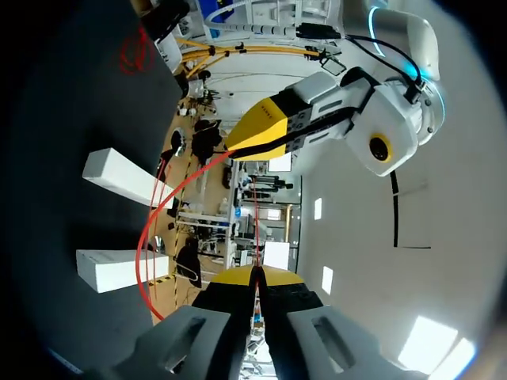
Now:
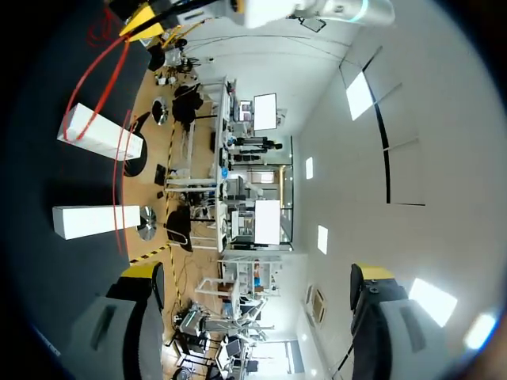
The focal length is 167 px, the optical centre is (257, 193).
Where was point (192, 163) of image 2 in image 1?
[205, 198]
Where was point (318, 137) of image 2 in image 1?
[329, 179]
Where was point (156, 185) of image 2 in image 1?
[168, 216]
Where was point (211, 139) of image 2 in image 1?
[223, 174]
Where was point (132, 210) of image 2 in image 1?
[161, 260]
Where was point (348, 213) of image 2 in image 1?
[354, 255]
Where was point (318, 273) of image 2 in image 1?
hidden
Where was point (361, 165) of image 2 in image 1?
[370, 210]
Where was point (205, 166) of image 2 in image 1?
[216, 201]
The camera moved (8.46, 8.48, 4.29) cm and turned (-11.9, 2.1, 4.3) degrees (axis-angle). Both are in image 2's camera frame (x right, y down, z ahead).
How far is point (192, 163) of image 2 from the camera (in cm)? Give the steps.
Same point in image 1: (205, 198)
Lens distortion: small
Without the rotation = (205, 198) rotated by (11.9, -2.1, -4.3) degrees = (197, 167)
Disparity in x = 197 − 192 = 5 px, too small to triangulate
Depth by eye ≈ 283.3 cm
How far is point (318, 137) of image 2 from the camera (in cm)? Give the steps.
Same point in image 1: (329, 179)
Lens distortion: too large to triangulate
Depth by eye ≈ 376.0 cm
